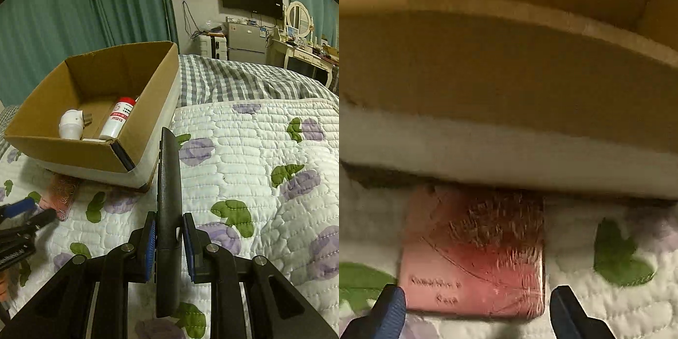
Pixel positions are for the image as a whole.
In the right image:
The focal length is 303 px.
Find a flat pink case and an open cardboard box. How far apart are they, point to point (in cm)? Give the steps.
Flat pink case: pixel (476, 258), depth ≈ 13.9 cm
Open cardboard box: pixel (517, 84), depth ≈ 8.5 cm
Offset in the image plane ≈ 6.1 cm
Depth offset = 13.9 - 8.5 = 5.4 cm
Distance = √(offset in the image plane² + depth offset²) = √(6.1² + 5.4²) = 8.1 cm
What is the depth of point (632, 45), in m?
0.07
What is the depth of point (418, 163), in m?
0.13
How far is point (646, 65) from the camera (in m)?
0.07
